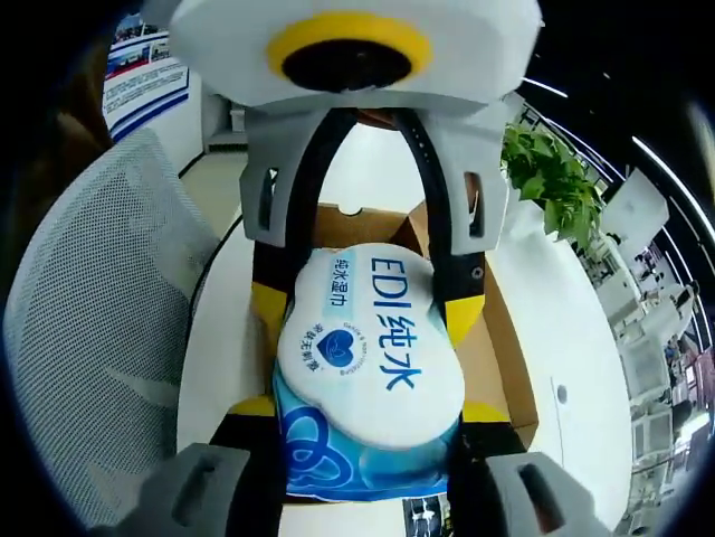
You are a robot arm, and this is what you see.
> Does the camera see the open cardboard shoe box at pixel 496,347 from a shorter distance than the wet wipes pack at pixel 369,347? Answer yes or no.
No
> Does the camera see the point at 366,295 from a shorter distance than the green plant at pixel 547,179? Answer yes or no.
Yes
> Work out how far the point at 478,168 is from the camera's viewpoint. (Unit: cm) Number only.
7.0
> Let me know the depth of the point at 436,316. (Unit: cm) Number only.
9.9
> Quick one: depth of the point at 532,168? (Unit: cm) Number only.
39.5
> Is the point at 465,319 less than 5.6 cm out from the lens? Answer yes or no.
No
